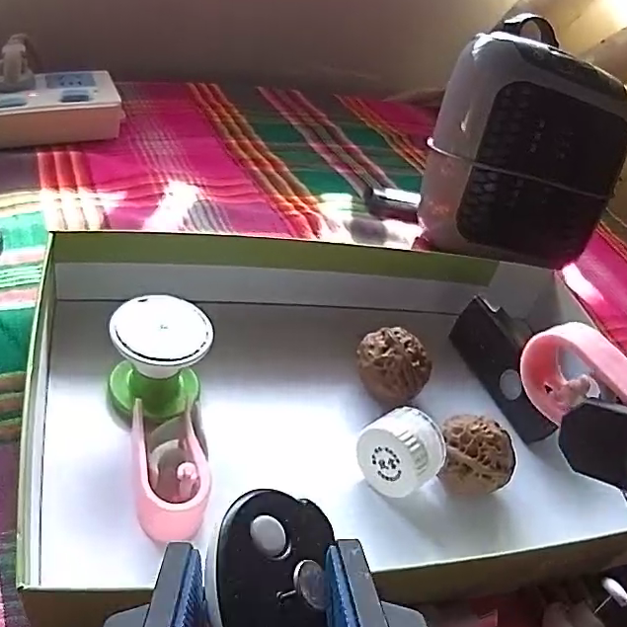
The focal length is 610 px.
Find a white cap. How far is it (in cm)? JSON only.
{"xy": [399, 451], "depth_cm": 19.5}
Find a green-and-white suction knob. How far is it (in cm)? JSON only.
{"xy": [159, 355], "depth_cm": 18.8}
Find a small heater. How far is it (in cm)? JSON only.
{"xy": [532, 153], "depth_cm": 27.9}
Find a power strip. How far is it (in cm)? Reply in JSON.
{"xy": [31, 125], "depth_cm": 33.0}
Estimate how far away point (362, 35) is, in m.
0.495
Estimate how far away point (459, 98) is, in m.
0.274
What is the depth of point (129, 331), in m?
0.193
